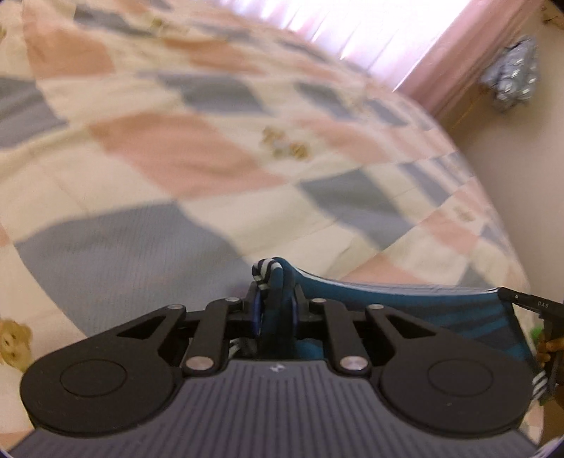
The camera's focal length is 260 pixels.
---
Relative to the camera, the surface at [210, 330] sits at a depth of 7.6 cm.
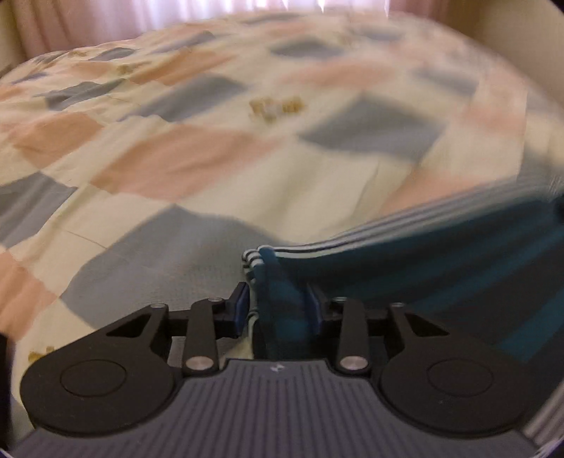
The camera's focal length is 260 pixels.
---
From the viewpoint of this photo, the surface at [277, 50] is 41.0 cm away.
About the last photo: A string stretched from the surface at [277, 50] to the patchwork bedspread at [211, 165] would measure 32.1 cm.
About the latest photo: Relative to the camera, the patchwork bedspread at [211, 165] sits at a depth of 24.3 cm.
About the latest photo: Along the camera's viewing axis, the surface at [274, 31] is 48.1 cm out.
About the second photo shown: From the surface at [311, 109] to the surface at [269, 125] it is 6.1 cm.
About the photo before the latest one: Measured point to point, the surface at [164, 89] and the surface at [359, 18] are 144.3 cm apart.
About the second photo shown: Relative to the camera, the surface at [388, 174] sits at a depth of 23.7 cm.
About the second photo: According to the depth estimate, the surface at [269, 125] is 28.3 cm from the camera.
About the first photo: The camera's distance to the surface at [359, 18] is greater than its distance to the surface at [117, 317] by 95.8 cm.
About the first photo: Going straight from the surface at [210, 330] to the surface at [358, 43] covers 165.1 cm.
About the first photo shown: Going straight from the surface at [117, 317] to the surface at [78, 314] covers 2.2 cm.
